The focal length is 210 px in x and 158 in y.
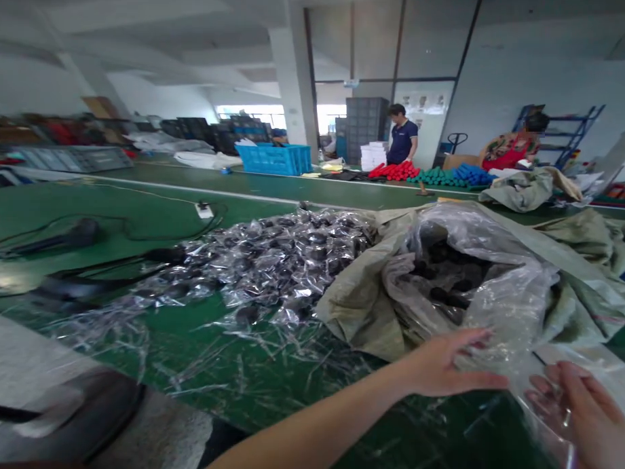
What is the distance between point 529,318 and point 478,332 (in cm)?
17.8

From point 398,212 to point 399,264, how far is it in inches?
9.59

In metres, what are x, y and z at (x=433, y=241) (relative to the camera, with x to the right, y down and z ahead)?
(0.456, 0.035, 0.715)

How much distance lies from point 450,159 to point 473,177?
241.3 cm

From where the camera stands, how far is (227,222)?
128.5 cm

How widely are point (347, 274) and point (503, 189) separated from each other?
4.094 ft

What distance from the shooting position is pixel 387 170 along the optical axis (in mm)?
1889

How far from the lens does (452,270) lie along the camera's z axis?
558 millimetres

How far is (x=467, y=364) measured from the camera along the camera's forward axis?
0.897 ft

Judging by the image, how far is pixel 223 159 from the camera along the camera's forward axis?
8.034 feet

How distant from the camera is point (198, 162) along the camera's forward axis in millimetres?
2333

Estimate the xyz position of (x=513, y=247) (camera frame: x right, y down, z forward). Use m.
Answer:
(0.499, 0.041, 0.426)

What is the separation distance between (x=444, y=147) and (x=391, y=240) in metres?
5.101

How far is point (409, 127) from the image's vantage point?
244.7cm

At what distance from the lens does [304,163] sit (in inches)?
82.41

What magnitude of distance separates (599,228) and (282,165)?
201.6cm

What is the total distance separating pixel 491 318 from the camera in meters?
0.323

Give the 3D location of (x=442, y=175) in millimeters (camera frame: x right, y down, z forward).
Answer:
(1076, -658, 1591)

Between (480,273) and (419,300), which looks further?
(480,273)
